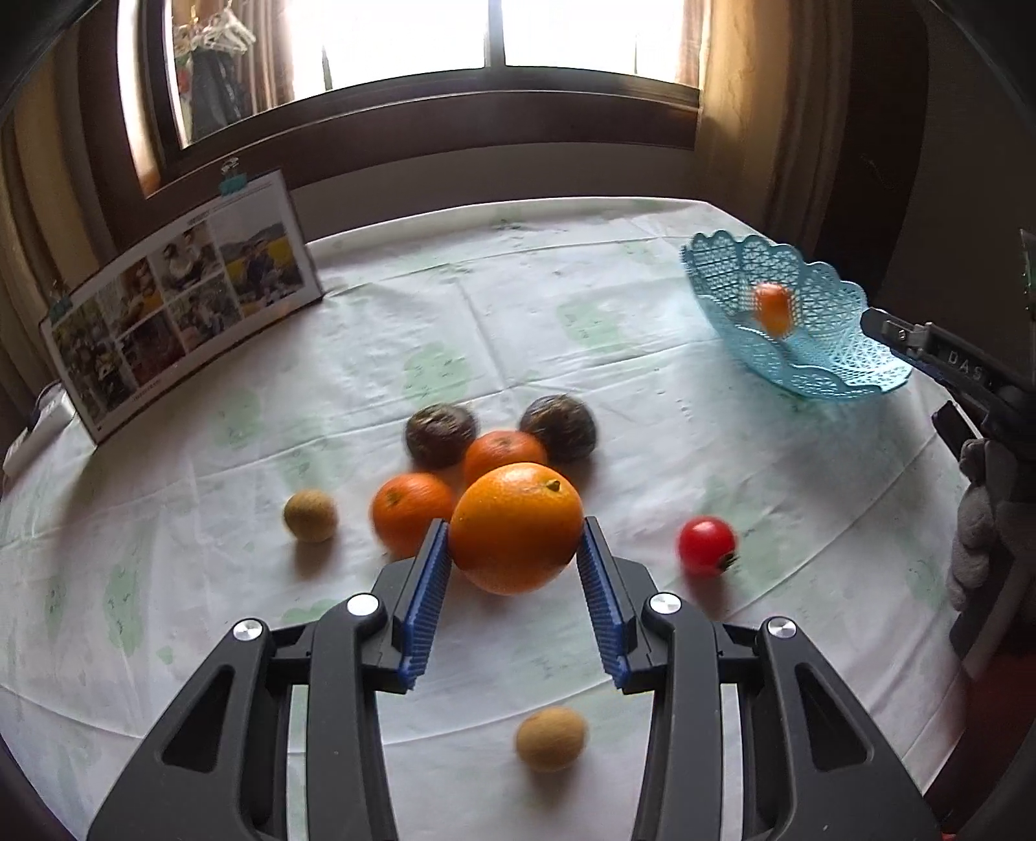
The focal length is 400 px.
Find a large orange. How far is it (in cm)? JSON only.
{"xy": [517, 528], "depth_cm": 10.0}
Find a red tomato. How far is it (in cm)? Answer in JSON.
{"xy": [706, 544], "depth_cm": 15.3}
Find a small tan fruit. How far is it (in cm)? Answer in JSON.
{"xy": [551, 738], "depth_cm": 10.8}
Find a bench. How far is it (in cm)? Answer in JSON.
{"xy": [195, 583], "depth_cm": 15.9}
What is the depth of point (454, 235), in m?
0.412
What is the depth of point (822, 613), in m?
0.141
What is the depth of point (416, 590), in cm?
8.1
